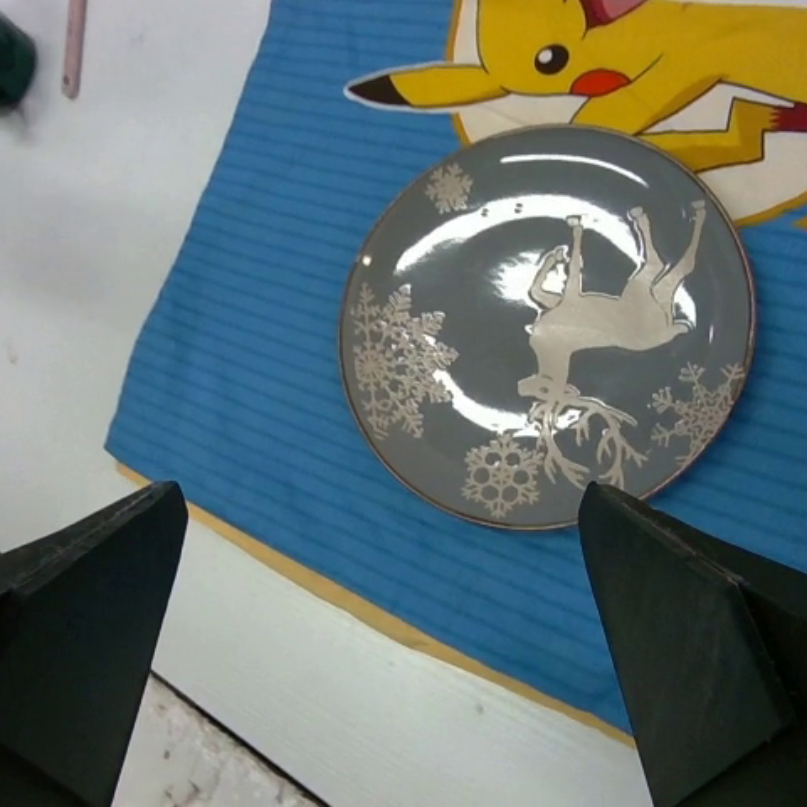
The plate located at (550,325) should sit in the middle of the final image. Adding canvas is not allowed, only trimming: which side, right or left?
left
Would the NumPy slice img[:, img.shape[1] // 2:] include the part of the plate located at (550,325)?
yes
